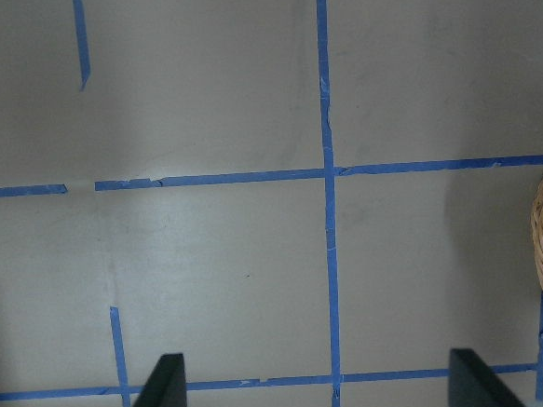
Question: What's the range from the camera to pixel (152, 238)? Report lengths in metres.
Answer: 0.475 metres

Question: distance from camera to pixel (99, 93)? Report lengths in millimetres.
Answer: 450 millimetres

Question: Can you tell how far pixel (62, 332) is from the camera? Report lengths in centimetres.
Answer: 49.6 centimetres

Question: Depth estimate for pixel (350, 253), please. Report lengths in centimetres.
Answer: 47.3 centimetres

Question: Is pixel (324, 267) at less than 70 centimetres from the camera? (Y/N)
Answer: Y

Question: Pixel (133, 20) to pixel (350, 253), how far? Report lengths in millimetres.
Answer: 329 millimetres

